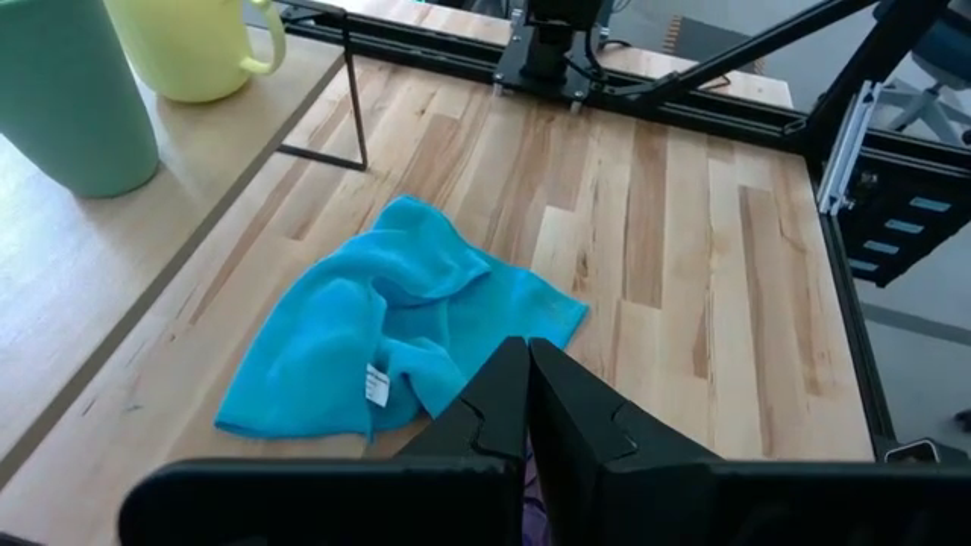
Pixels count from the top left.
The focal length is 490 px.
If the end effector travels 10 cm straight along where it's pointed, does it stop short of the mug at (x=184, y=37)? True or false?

True

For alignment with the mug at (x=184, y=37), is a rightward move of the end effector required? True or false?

False

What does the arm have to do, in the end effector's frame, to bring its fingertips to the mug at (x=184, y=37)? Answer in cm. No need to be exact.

left: 21, up: 9 and forward: 26

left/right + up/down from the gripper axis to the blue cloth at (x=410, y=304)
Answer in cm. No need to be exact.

left: 8 and down: 11

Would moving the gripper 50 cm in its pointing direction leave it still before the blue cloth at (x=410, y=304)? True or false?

False

